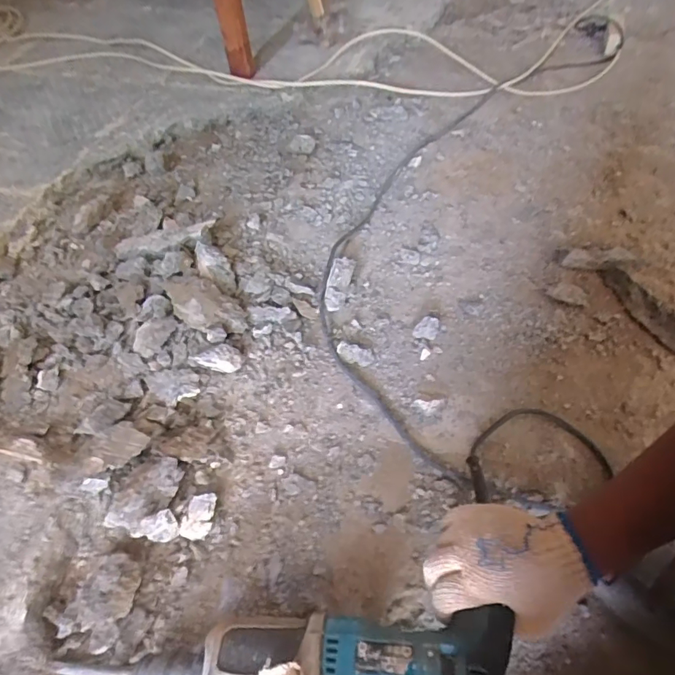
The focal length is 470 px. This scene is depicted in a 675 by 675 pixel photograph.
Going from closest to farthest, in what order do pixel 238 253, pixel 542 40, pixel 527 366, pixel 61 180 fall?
1. pixel 527 366
2. pixel 238 253
3. pixel 61 180
4. pixel 542 40

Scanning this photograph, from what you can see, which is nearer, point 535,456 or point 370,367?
point 535,456

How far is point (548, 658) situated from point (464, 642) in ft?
0.51

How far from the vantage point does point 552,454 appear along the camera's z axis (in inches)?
24.63

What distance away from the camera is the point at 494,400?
68.1 cm

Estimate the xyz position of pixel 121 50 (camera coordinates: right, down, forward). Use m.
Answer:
(-0.644, -0.856, 1.409)

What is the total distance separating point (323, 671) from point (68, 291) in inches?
27.62

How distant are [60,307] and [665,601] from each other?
0.91 meters

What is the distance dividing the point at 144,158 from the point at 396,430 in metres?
0.84

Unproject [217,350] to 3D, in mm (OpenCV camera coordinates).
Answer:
(-175, 19, 690)

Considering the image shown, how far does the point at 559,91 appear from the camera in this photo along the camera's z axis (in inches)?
50.82

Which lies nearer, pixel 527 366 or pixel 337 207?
pixel 527 366

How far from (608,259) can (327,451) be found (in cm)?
59.1

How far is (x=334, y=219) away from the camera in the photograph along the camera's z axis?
3.083 feet

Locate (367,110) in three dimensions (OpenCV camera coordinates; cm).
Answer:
(7.6, -57.8, 120.3)

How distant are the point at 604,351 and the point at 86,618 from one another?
2.524 feet

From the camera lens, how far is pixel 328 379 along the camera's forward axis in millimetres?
706

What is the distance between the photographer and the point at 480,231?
0.91 metres

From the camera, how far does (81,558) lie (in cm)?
56.3

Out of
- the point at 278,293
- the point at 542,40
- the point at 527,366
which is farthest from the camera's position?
the point at 542,40

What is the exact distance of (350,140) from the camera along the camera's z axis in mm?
1118

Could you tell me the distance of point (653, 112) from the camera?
1.18 m

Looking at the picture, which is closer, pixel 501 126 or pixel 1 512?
pixel 1 512
